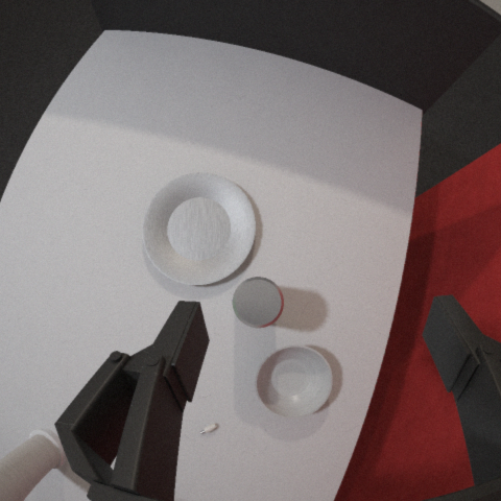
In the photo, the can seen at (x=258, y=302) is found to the left of the gripper.
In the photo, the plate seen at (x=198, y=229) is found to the left of the gripper.
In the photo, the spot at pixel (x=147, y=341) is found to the left of the gripper.
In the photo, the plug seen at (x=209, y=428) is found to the left of the gripper.
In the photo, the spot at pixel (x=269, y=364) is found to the left of the gripper.
